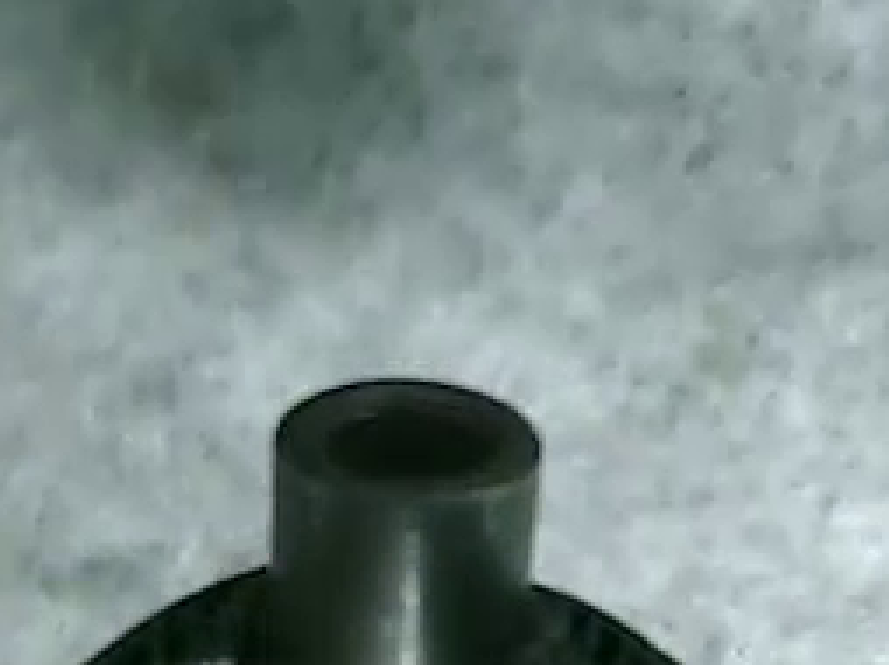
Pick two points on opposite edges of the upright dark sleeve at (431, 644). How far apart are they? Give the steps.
Real size ≈ 2.3 cm
Opposite edges: (234, 655), (559, 637)
Size in the image = √((559 − 234)² + (655 − 637)²) = 325 px
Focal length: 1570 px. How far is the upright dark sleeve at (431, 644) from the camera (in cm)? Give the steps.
Depth = focal length × real size / size in the image = 1570 × 2.3 / 325 = 11.1 cm
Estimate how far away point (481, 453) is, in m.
0.108
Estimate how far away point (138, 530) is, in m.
0.173
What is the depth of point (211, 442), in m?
0.167
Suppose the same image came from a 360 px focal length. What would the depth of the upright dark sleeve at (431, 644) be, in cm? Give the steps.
Depth = focal length × real size / size in the image = 360 × 2.3 / 325 = 2.5 cm
